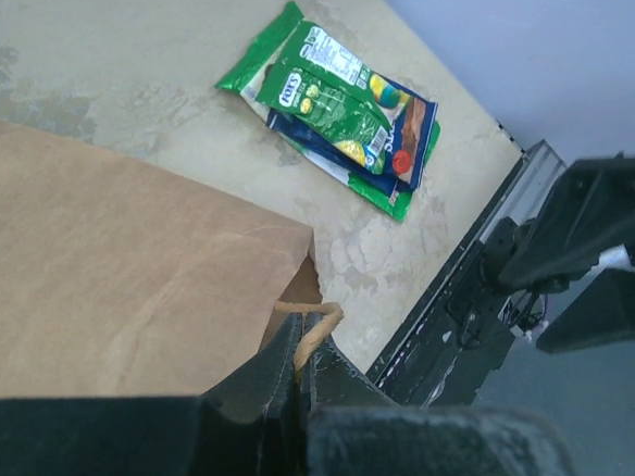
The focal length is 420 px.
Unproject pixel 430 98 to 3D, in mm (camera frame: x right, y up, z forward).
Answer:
(178, 221, 669)

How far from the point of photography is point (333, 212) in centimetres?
53.6

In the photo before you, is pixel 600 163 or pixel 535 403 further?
pixel 535 403

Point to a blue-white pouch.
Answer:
(412,125)

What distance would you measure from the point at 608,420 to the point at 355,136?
553 mm

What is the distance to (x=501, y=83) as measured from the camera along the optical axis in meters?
0.71

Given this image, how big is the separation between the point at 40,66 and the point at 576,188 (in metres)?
0.52

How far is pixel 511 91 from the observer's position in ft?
2.34

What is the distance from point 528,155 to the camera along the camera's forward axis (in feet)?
2.38

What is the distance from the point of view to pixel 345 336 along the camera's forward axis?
0.49 m

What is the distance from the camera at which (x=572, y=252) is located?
0.21 m

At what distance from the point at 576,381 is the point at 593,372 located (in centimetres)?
4.1

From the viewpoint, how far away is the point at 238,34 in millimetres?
567

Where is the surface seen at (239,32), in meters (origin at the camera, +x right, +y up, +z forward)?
(-0.103, 0.274, 0.569)

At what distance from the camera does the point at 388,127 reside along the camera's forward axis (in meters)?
0.53

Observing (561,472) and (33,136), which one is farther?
(33,136)

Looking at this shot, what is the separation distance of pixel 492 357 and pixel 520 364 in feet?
0.17

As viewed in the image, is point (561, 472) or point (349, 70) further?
point (349, 70)
